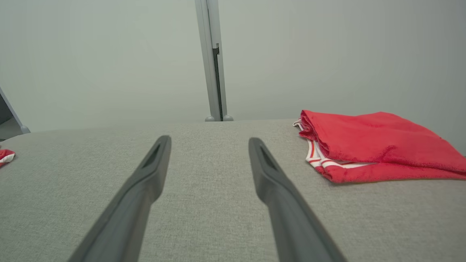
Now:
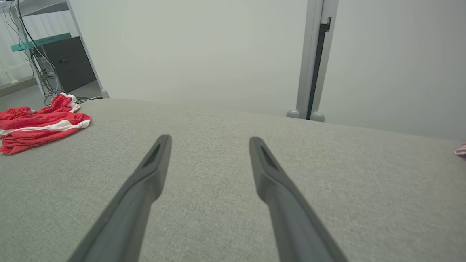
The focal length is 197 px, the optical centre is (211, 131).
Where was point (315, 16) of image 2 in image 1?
[207, 43]
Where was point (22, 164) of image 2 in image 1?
out of view
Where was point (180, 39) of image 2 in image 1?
[100, 68]
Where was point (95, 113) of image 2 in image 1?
[17, 147]
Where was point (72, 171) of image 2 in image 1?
[4, 198]
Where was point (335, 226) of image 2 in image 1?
[207, 181]
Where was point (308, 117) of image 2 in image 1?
[222, 120]
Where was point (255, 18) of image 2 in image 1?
[162, 47]
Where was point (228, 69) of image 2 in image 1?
[150, 90]
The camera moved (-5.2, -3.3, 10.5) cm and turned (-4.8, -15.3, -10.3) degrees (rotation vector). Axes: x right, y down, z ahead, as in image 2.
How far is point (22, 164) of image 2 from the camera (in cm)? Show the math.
In image 1: out of view, so can't triangulate
Estimated depth ≈ 32.2 cm
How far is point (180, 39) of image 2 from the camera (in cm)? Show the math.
In image 1: (100, 68)
Lens distortion: small
Corrected for the turn = (100, 68) rotated by (4.8, 15.3, 10.3) degrees = (172, 43)
Parallax in x = 172 - 180 = -8 px, too small to triangulate
Estimated depth ≈ 69.8 cm
